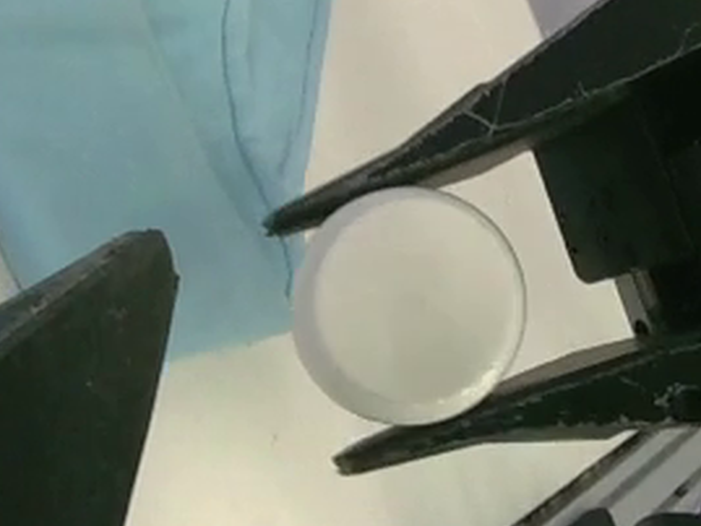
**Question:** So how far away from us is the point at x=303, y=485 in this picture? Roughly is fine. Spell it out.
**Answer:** twenty-one inches

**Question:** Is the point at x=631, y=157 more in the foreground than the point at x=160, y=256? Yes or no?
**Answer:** no

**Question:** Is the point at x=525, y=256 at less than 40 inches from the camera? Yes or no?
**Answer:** yes

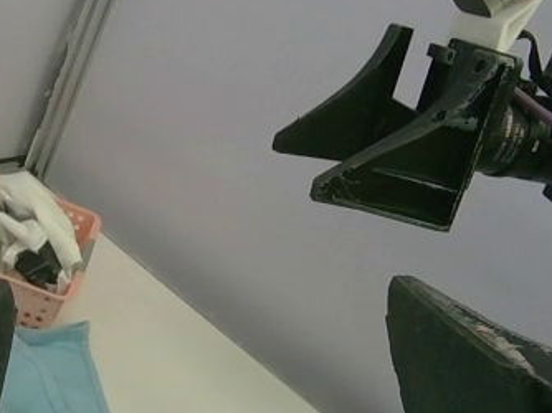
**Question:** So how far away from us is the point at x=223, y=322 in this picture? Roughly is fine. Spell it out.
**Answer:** forty inches

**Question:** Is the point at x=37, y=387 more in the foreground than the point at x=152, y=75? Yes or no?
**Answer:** yes

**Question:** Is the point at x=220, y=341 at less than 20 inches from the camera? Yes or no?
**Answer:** no

